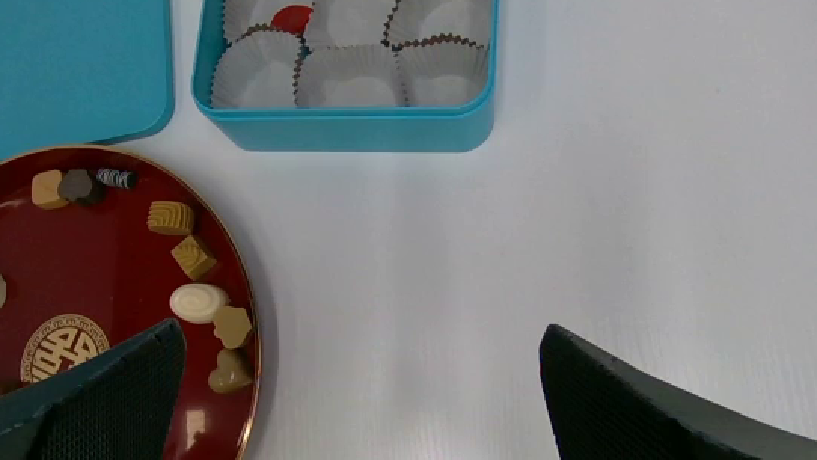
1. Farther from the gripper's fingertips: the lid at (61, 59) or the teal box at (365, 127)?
the lid
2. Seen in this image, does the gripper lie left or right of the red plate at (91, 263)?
right
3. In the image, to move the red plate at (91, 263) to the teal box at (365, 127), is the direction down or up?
up
